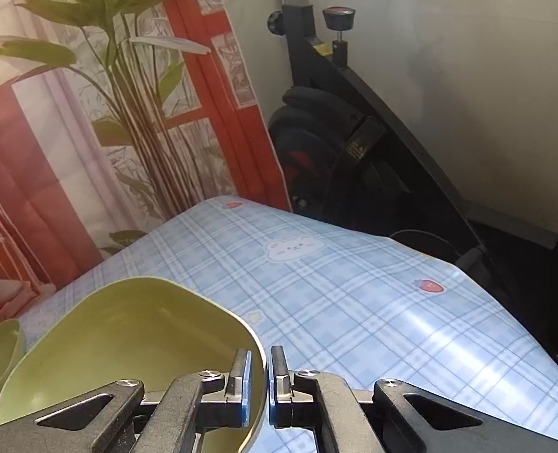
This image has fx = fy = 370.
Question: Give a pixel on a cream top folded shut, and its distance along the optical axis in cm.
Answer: no cream top folded shut in this image

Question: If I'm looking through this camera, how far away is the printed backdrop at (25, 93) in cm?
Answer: 46 cm

